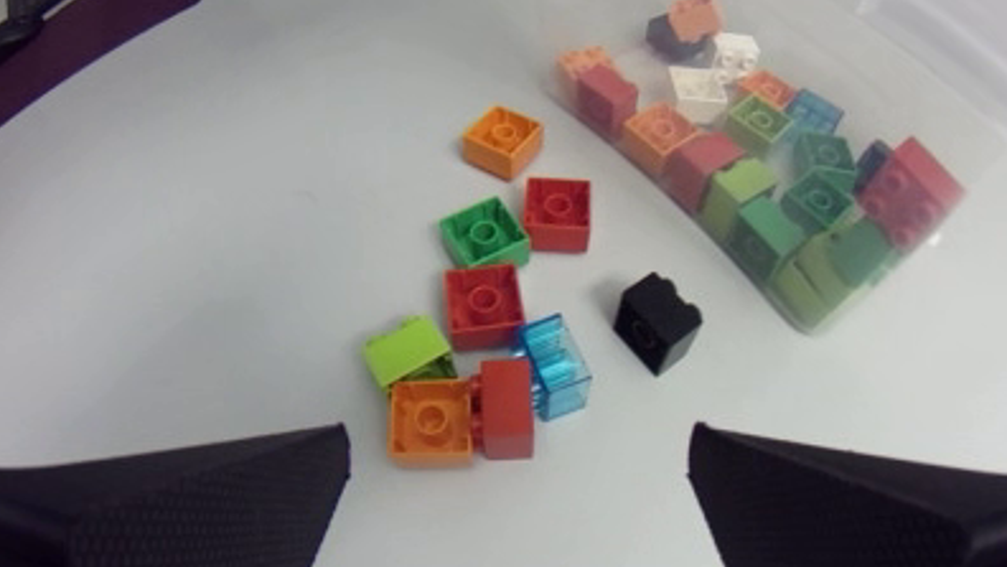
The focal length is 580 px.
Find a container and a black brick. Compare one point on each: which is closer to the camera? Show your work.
Container: at (975, 21), depth ≈ 21.0 cm
Black brick: at (657, 316), depth ≈ 23.2 cm
Comparison: 21.0 < 23.2
Answer: container
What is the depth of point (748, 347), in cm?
25.9
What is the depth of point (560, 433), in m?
0.238
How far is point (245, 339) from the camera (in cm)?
26.1
